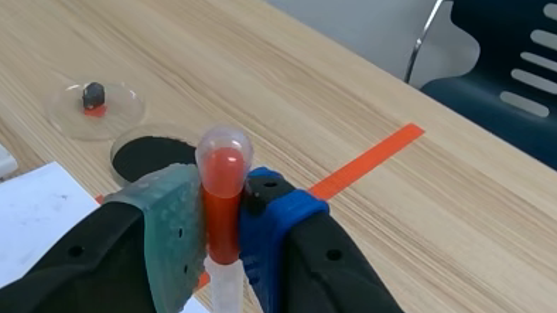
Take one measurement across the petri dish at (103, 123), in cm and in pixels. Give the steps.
Physical size ≈ 9.0 cm
Opposite edges: (47, 109), (143, 109)
Size in pixels = 143 - 47 = 96 px
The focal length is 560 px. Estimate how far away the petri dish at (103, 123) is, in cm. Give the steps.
Distance = focal length · physical size / size in pixels = 560 · 9.0 / 96 = 52.5 cm
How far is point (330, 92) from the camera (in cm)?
62.0
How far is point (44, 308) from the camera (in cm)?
7.3
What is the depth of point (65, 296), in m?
0.076
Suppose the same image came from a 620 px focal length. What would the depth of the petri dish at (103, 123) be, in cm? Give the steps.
Distance = focal length · physical size / size in pixels = 620 · 9.0 / 96 = 58.1 cm
